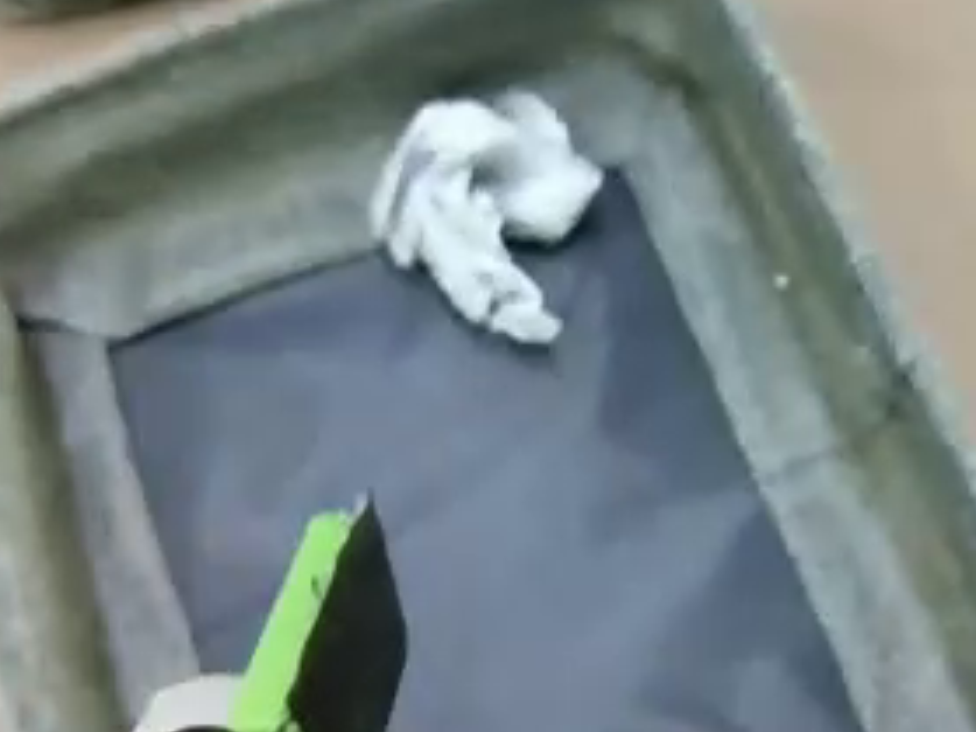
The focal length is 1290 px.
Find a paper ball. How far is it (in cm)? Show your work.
Position in the image: (484, 211)
Edges: (453, 306), (516, 91)
Apparent size = sqrt((516 - 453)^2 + (306 - 91)^2) = 224 px
Actual size: about 6.4 cm
Distance from the camera = focal length * actual size / apparent size = 1290 * 6.4 / 224 = 36.9 cm
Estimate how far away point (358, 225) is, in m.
0.364
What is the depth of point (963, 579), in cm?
30.9
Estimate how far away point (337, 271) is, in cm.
35.9
